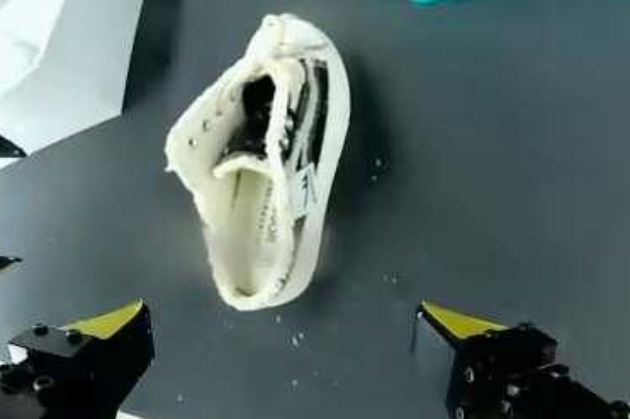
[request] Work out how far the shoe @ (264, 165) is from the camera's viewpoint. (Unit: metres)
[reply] approx. 0.243 m
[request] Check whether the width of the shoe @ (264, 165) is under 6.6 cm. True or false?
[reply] false
